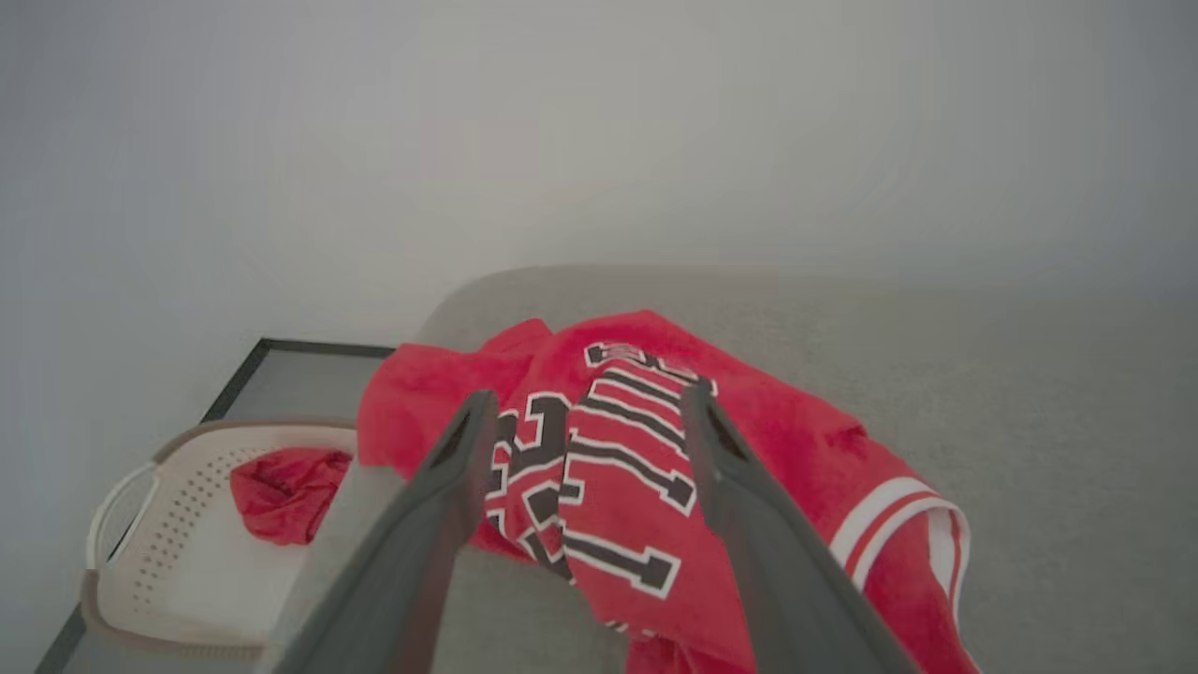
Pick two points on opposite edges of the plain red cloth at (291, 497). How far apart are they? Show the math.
Physical size ≈ 11.3 cm
Edge pixels: (291, 447), (291, 545)
Size in pixels = 545 - 447 = 98 px
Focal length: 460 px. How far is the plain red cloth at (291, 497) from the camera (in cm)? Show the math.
Distance = focal length · physical size / size in pixels = 460 · 11.3 / 98 = 53.0 cm
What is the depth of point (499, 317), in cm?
37.0
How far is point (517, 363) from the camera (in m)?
0.276
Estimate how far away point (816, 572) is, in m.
0.062
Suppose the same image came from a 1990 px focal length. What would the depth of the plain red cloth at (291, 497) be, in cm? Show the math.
Distance = focal length · physical size / size in pixels = 1990 · 11.3 / 98 = 229.5 cm
